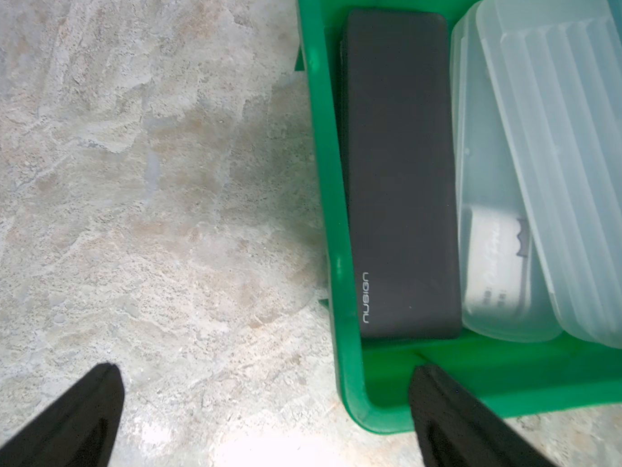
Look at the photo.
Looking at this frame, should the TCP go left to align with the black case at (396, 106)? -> No
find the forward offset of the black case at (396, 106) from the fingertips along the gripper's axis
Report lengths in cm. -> 13.7 cm
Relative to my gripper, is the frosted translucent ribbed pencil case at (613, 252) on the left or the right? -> Right
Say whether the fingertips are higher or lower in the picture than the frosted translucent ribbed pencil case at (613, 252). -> Lower
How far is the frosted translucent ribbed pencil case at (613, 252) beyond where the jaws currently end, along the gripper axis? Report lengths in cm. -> 8.9 cm
